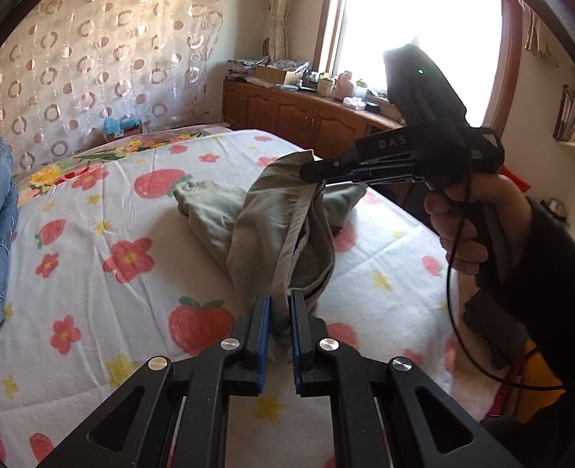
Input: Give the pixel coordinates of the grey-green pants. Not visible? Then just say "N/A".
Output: (286, 222)
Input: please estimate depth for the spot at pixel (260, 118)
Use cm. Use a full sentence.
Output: The distance from the camera to the spot at pixel (260, 118) is 159.1 centimeters.
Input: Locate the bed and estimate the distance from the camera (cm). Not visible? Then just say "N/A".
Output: (94, 222), 20.7 centimeters
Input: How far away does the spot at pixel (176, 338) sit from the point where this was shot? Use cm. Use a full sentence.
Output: From the lens, the spot at pixel (176, 338) is about 14.5 centimeters away.
